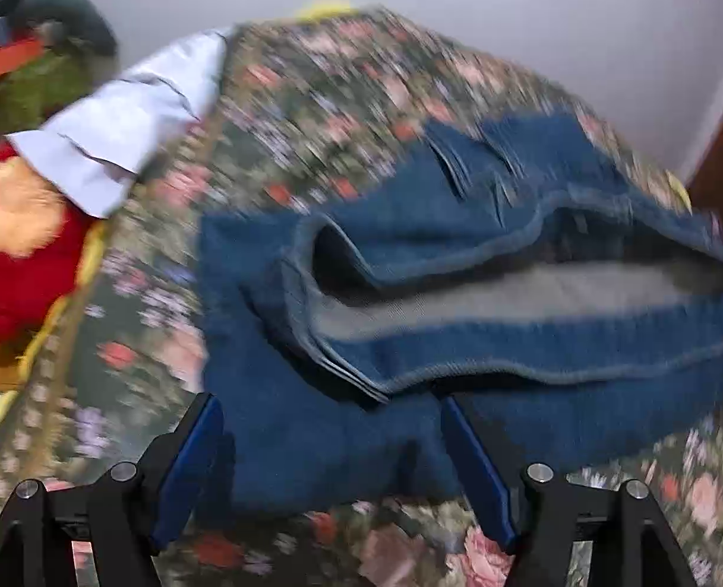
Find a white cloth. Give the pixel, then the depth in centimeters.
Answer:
[123,124], 35.1 centimeters

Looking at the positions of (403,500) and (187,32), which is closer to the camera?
(403,500)

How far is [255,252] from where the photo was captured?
244mm

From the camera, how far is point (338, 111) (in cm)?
41.4

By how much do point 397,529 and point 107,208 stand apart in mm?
376

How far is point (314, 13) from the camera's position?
3.393ft

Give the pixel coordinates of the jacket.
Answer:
[450, 308]

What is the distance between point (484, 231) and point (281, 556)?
260 millimetres

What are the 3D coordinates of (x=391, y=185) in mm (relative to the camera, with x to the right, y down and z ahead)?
(25, -87, 285)

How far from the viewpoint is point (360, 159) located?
353 millimetres

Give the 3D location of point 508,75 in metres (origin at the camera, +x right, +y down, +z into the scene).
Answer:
(0.274, -0.394, 0.536)

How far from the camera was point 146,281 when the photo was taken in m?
0.225

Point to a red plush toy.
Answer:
(5, 255)

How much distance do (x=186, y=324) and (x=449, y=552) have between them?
224 mm

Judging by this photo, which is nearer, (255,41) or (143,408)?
(143,408)

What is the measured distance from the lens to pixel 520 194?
295 millimetres

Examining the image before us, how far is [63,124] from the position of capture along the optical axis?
0.315 metres

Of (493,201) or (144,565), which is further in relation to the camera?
(493,201)

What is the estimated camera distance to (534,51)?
3.755ft

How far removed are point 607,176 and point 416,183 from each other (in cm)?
20.8
